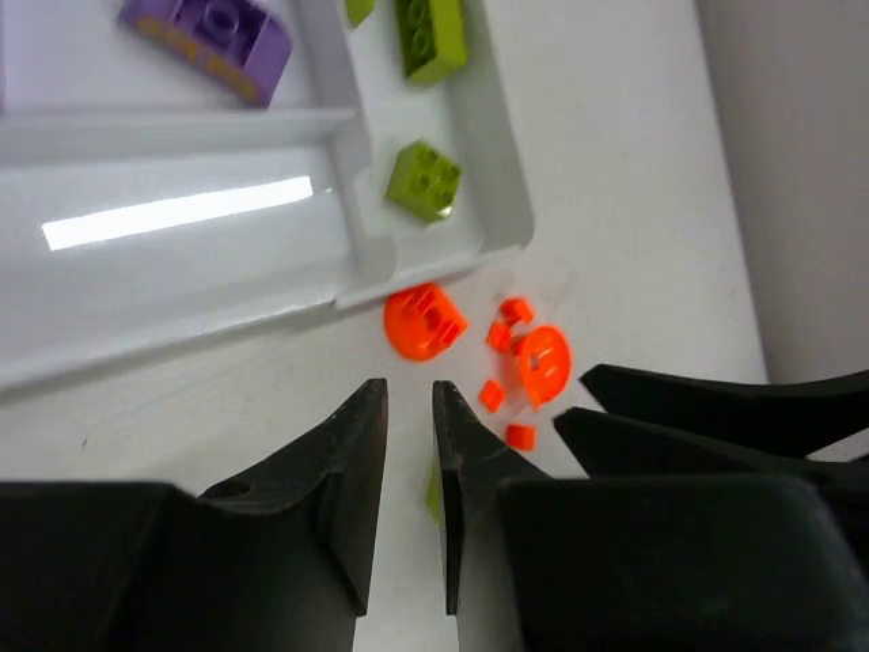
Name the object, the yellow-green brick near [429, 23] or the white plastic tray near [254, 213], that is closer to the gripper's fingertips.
The white plastic tray.
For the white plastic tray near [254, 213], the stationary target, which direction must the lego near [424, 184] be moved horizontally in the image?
Left.
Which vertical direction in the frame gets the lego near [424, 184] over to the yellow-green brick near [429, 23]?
Up.
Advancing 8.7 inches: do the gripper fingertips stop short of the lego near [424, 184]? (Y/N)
N.
